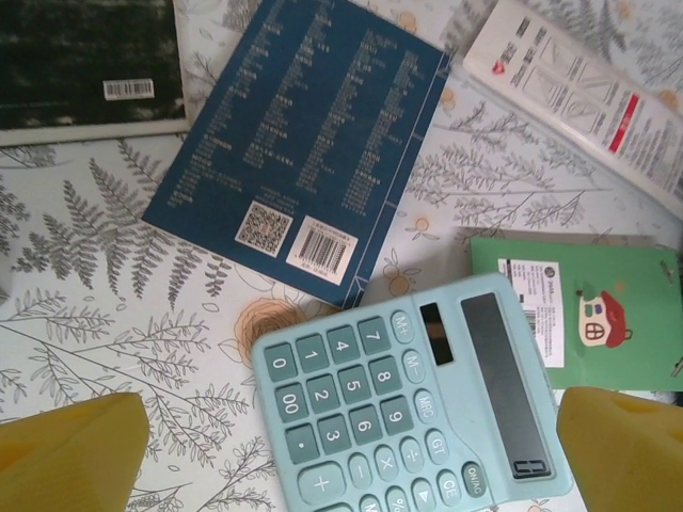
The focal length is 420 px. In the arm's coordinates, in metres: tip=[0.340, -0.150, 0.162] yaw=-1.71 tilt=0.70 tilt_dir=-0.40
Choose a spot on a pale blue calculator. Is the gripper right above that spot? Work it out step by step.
Pale blue calculator: at (411, 400)
Where the gripper would land: (300, 375)
Gap right in the image ≈ 0.059 m
Gap up in the image ≈ -0.014 m
Image right, in the arm's axes = (cos(yaw), sin(yaw)) = (cos(-1.71), sin(-1.71)) = (-0.139, -0.990)
Image up, in the arm's axes = (-sin(yaw), cos(yaw)) = (0.990, -0.139)
Move = gap right × image right + gap up × image up = 0.059 × (-0.139, -0.990) + (-0.014) × (0.990, -0.139) = (-0.022, -0.056) m
Target = tip + move = (0.340, -0.150) + (-0.022, -0.056) = (0.318, -0.206) m
Length of the move = √((-0.022)² + (-0.056)²) = 0.060 m
Lined up (within 0.02 m)? 0.060 ≥ 0.02, so no
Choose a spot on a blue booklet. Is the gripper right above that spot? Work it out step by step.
Blue booklet: at (299, 139)
Where the gripper would land: (300, 375)
Gap right in the image ≈ -0.001 m
Gap up in the image ≈ 0.133 m
Image right, in the arm's axes = (cos(yaw), sin(yaw)) = (cos(-1.71), sin(-1.71)) = (-0.139, -0.990)
Image up, in the arm's axes = (-sin(yaw), cos(yaw)) = (0.990, -0.139)
Move = gap right × image right + gap up × image up = -0.001 × (-0.139, -0.990) + 0.133 × (0.990, -0.139) = (0.132, -0.017) m
Target = tip + move = (0.340, -0.150) + (0.132, -0.017) = (0.472, -0.167) m
Length of the move = √(0.132² + (-0.017)²) = 0.133 m
Lined up (within 0.02 m)? 0.133 ≥ 0.02, so no
